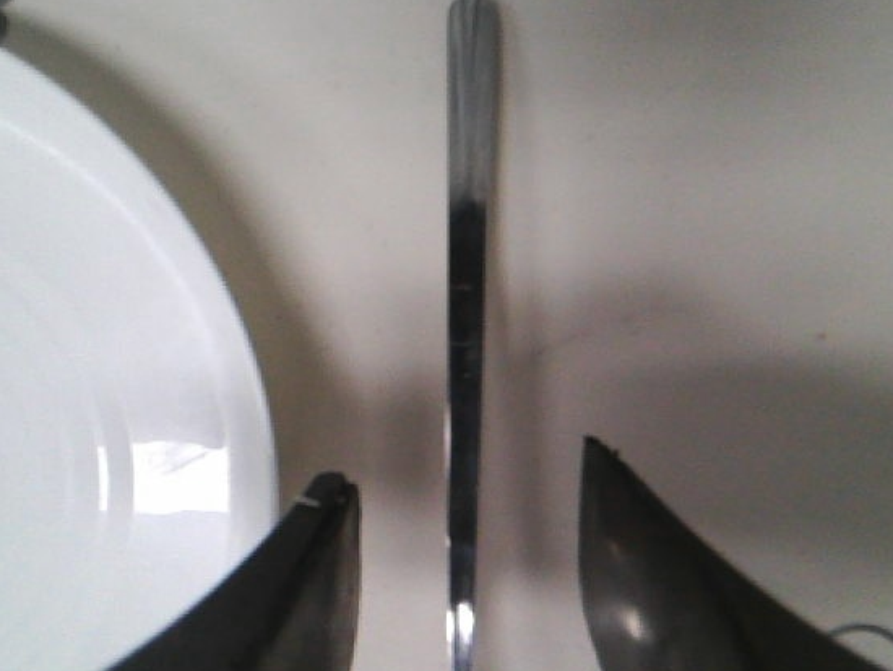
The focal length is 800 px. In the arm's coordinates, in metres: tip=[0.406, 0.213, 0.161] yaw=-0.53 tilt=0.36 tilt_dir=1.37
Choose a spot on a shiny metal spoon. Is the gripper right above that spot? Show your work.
Shiny metal spoon: pixel (473, 23)
Spot straight below the gripper: (505, 464)
Gap right in the picture: about -0.003 m
Gap up in the picture: about 0.086 m
Picture right, in the arm's axes = (cos(yaw), sin(yaw)) = (cos(-0.53), sin(-0.53)) = (0.863, -0.506)
Picture up, in the arm's axes = (-sin(yaw), cos(yaw)) = (0.506, 0.863)
Move = gap right * picture right + gap up * picture up = -0.003 * (0.863, -0.506) + 0.086 * (0.506, 0.863) = (0.041, 0.076) m
Target = tip + move = (0.406, 0.213) + (0.041, 0.076) = (0.447, 0.289) m
Distance to move = sqrt(0.041^2 + 0.076^2) = 0.086 m
Lined up (within 0.02 m)? 0.086 >= 0.02, so no
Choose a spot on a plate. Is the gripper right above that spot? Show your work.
Plate: pixel (112, 473)
Spot straight below the gripper: (505, 464)
Gap right in the picture: about -0.079 m
Gap up in the picture: about 0.000 m
Picture right, in the arm's axes = (cos(yaw), sin(yaw)) = (cos(-0.53), sin(-0.53)) = (0.863, -0.506)
Picture up, in the arm's axes = (-sin(yaw), cos(yaw)) = (0.506, 0.863)
Move = gap right * picture right + gap up * picture up = -0.079 * (0.863, -0.506) + 0.000 * (0.506, 0.863) = (-0.068, 0.040) m
Target = tip + move = (0.406, 0.213) + (-0.068, 0.040) = (0.338, 0.253) m
Distance to move = sqrt((-0.068)^2 + 0.040^2) = 0.079 m
Lined up (within 0.02 m)? 0.079 >= 0.02, so no
